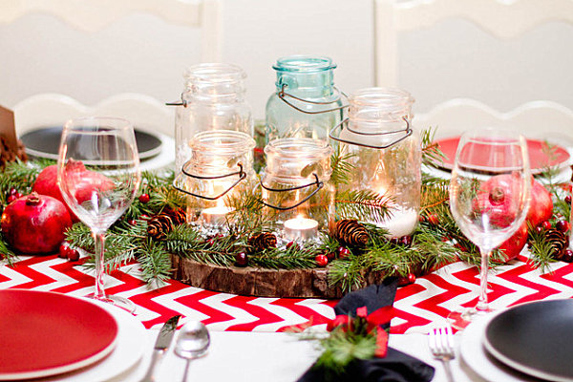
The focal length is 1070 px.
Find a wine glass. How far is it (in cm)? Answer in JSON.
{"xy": [488, 199], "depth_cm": 117.2}
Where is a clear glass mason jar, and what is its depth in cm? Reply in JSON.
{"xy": [385, 153], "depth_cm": 132.3}
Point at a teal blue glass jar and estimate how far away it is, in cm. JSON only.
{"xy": [304, 99], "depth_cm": 141.2}
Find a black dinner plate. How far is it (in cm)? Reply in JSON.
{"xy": [53, 140], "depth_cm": 179.9}
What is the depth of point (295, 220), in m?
1.32
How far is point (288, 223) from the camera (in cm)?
131.4
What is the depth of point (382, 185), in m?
1.33
